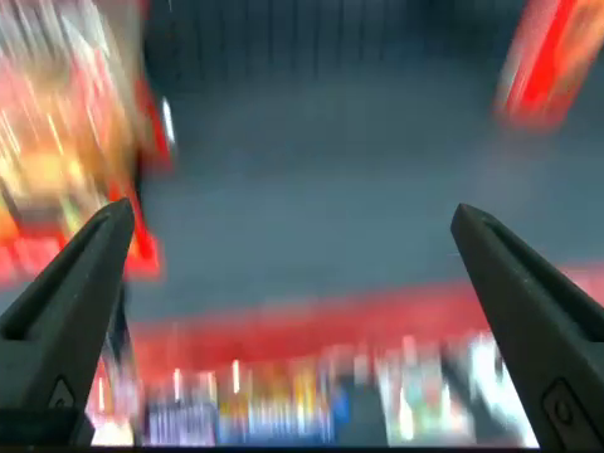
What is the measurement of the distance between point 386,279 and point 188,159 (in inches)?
7.60

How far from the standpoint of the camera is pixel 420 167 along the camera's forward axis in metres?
0.340

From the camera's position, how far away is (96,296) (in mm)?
92

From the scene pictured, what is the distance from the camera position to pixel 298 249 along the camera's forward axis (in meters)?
0.270

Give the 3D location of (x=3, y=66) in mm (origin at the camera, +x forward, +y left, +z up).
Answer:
(243, 191, 103)

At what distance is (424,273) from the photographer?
26.0 centimetres

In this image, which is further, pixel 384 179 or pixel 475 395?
pixel 475 395

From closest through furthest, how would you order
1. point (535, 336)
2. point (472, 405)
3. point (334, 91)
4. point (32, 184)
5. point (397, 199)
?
point (535, 336), point (32, 184), point (397, 199), point (334, 91), point (472, 405)

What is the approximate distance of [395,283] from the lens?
0.252 m

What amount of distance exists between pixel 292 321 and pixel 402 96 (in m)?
0.281

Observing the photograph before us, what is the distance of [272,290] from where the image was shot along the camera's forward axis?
24.5 cm

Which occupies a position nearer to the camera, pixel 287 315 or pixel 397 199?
pixel 287 315

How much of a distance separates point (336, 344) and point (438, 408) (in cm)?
37.9

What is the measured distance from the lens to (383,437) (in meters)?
0.538

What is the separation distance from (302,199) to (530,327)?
224 millimetres

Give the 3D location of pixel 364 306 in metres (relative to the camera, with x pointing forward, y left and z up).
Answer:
(0.243, -0.036, -0.047)

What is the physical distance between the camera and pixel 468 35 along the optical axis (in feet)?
1.546

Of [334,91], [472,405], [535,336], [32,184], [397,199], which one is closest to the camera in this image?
[535,336]

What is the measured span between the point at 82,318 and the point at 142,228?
7.55 inches

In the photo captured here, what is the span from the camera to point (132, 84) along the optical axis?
0.279 metres

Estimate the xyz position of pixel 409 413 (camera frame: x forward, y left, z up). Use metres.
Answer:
(0.544, -0.140, -0.246)

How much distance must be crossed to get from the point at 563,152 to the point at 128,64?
0.354 metres

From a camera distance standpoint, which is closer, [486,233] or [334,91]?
[486,233]
